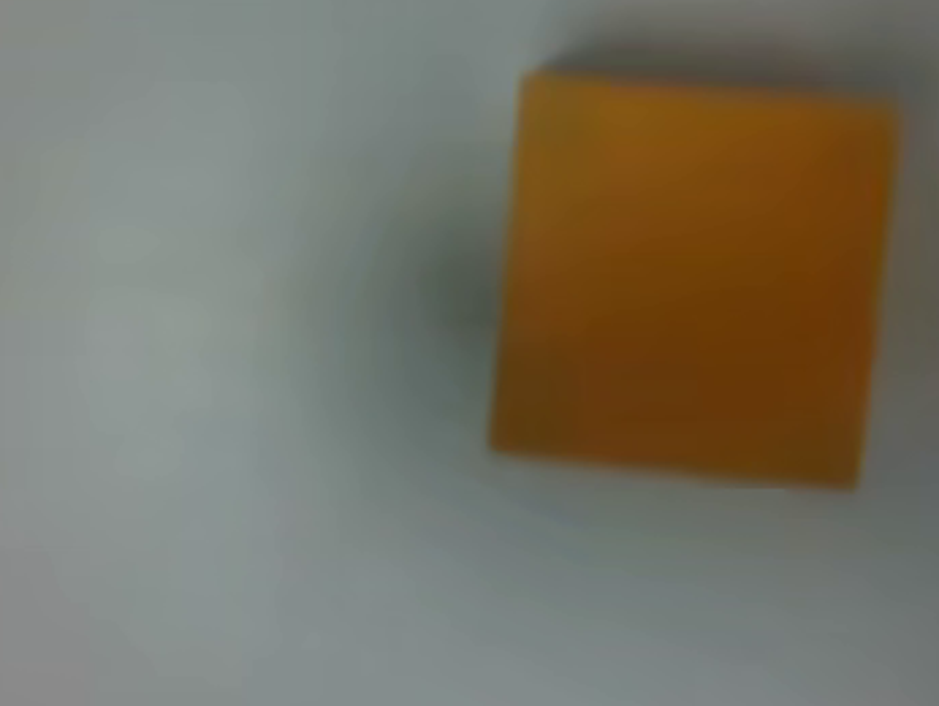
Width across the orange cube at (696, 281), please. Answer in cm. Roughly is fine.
4
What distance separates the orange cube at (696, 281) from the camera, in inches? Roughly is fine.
7
